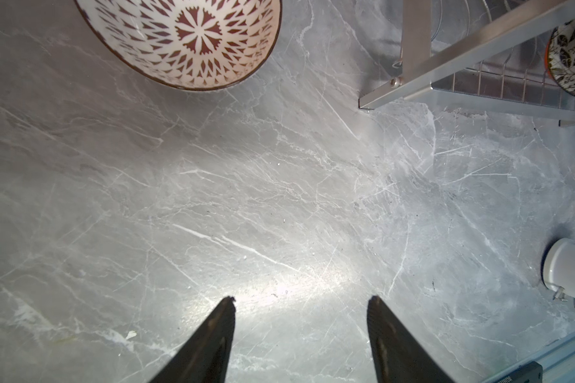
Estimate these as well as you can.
Question: What's the planar correction from the current tool axis to the white lattice bowl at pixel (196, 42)?
Answer: 8.4 centimeters to the left / 10.6 centimeters up

Question: Estimate depth: the white lattice bowl.
Answer: ~17.1 centimeters

